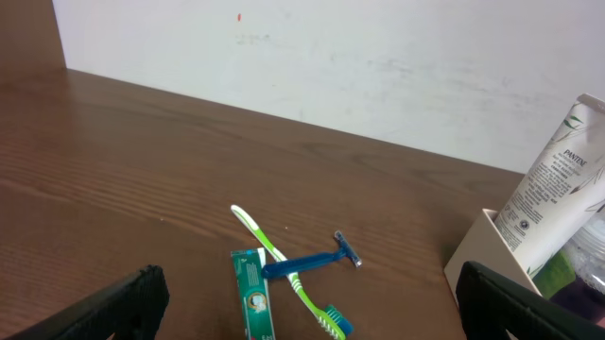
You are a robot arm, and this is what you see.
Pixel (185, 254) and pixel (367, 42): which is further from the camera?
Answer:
pixel (367, 42)
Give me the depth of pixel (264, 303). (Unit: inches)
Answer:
about 9.8 inches
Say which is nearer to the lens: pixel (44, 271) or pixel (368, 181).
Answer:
pixel (44, 271)
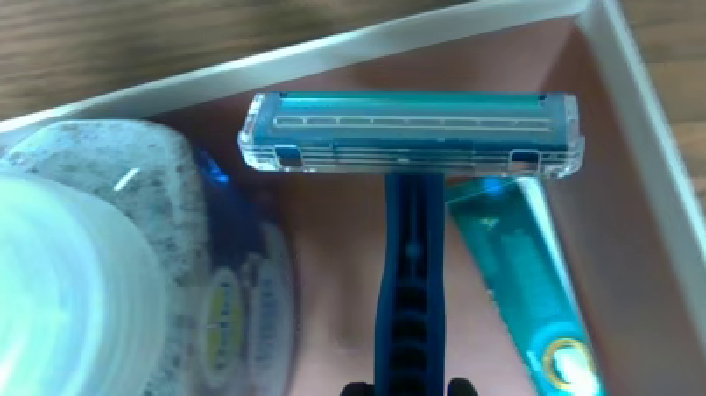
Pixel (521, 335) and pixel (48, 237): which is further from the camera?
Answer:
pixel (521, 335)
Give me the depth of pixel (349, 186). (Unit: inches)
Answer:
about 8.1 inches
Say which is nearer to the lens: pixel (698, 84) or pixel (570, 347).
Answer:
pixel (570, 347)
